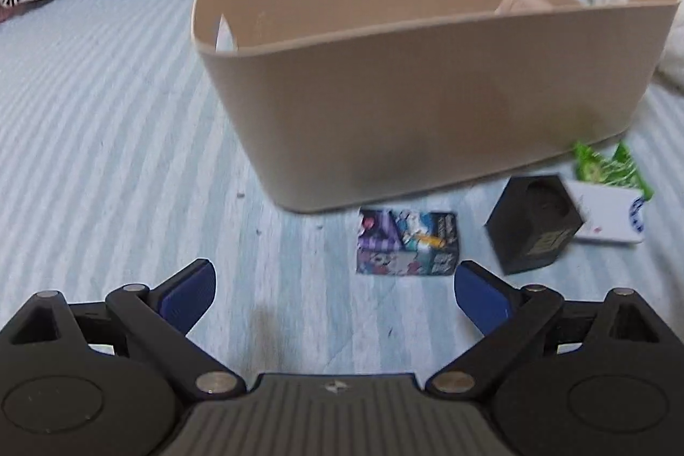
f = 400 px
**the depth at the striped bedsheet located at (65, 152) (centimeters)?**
29.5

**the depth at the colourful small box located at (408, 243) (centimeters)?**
18.8

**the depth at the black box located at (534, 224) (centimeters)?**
16.6

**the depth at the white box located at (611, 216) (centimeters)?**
19.1

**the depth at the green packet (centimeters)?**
21.0

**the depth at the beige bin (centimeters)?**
17.3

